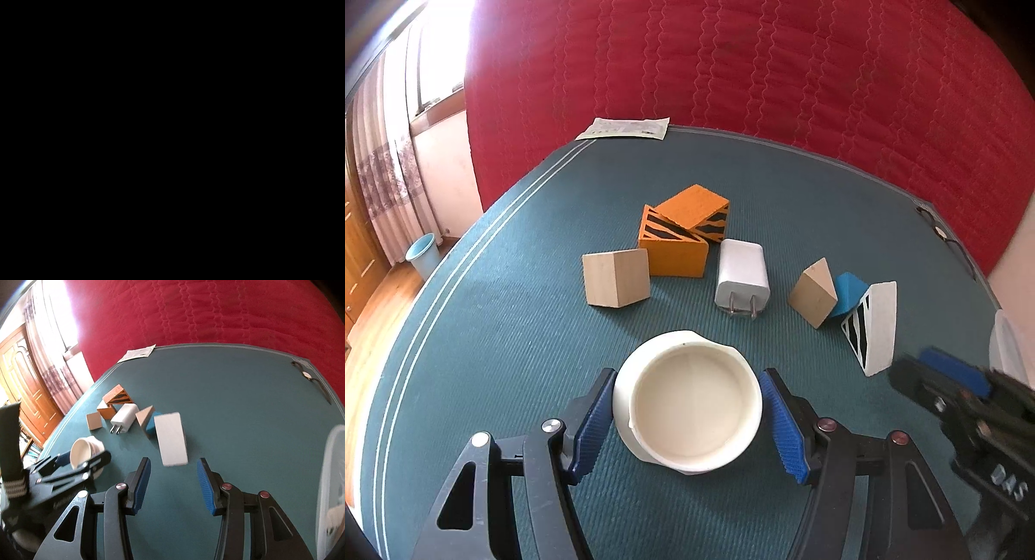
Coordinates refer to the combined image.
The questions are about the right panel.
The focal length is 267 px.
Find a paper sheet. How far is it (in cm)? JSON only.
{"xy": [626, 128], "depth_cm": 36.6}
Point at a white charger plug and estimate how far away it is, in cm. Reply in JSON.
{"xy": [742, 276], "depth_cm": 14.9}
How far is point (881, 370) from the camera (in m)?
0.142
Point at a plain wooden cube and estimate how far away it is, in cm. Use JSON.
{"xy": [616, 278], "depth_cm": 13.7}
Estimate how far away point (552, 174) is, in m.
0.265
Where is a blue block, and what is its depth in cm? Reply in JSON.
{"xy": [850, 293], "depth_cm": 14.2}
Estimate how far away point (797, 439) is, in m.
0.072
